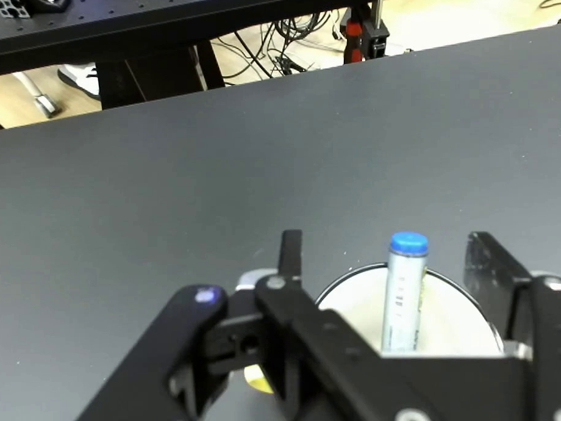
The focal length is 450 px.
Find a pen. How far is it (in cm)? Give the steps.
Location: (404, 299)
Edges: (385, 292), (420, 296)
Apparent size = sqrt((420 - 385)^2 + (296 - 292)^2) = 35 px
True size ≈ 1.4 cm
Depth = focal length * true size / apparent size = 450 * 1.4 / 35 = 18.0 cm
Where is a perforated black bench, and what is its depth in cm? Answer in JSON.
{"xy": [114, 18], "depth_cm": 44.4}
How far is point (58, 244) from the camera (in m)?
0.351
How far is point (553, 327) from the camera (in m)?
0.095
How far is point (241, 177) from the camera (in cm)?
37.5
